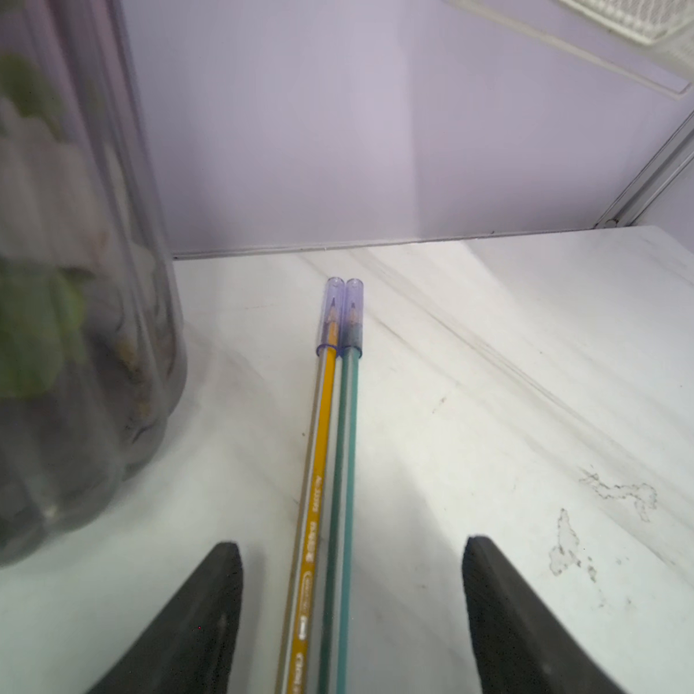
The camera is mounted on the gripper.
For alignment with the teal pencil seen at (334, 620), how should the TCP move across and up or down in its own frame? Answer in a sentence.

Correction is 0.2 inches left and 1.3 inches down.

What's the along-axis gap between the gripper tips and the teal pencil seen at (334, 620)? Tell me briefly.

Roughly 0.2 inches.

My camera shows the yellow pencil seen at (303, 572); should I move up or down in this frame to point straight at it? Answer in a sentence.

Go down.

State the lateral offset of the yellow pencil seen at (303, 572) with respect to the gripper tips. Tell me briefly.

0.6 inches left, roughly.

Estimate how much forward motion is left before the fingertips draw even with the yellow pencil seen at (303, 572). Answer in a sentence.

That'd be 0.6 inches.

